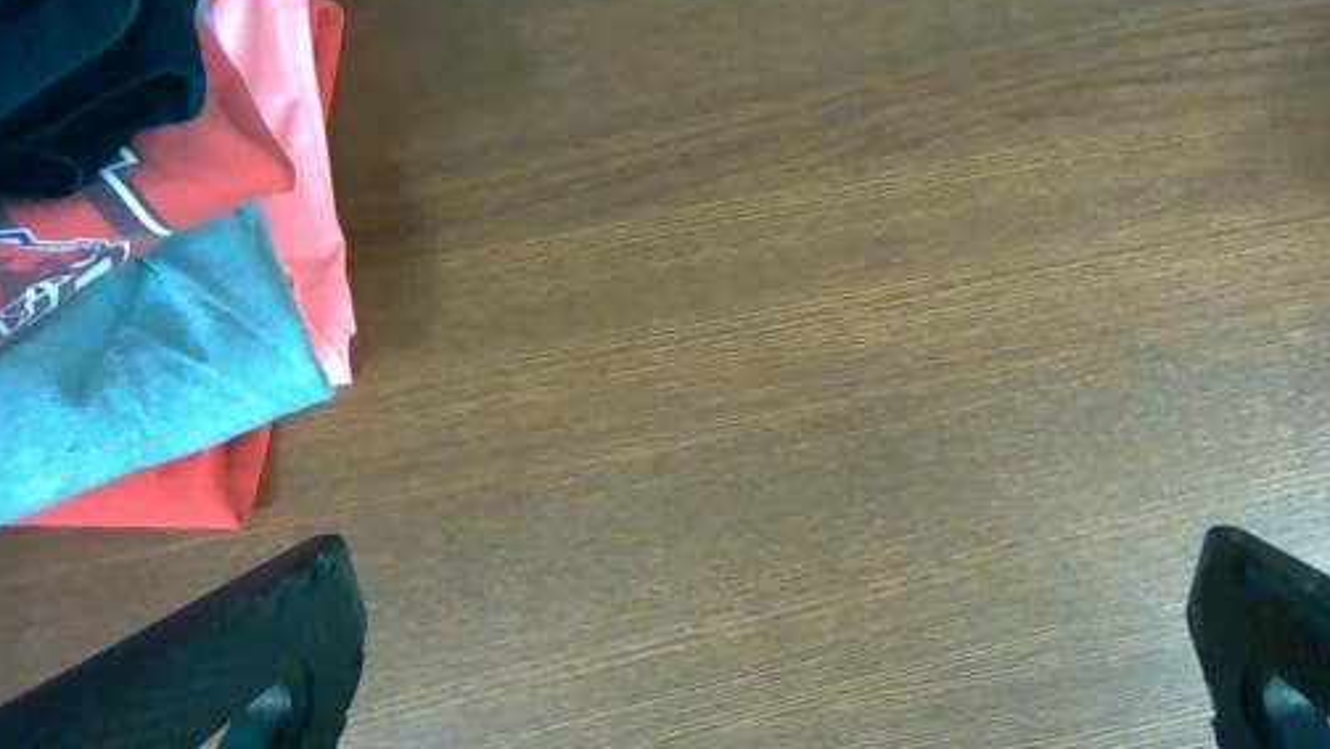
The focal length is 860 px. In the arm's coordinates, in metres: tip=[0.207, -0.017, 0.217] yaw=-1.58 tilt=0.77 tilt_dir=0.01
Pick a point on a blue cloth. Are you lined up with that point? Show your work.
Blue cloth: at (173, 363)
Spot straight below the gripper: (789, 558)
Error right in the image ≈ -0.198 m
Error up in the image ≈ 0.057 m
Image right, in the arm's axes = (cos(yaw), sin(yaw)) = (cos(-1.58), sin(-1.58)) = (-0.009, -1.000)
Image up, in the arm's axes = (-sin(yaw), cos(yaw)) = (1.000, -0.009)
Move = error right × image right + error up × image up = -0.198 × (-0.009, -1.000) + 0.057 × (1.000, -0.009) = (0.059, 0.197) m
Goal = tip + move = (0.207, -0.017) + (0.059, 0.197) = (0.266, 0.180) m
Distance to move = √(0.059² + 0.197²) = 0.206 m
Lined up (within 0.02 m)? 0.206 ≥ 0.02, so no
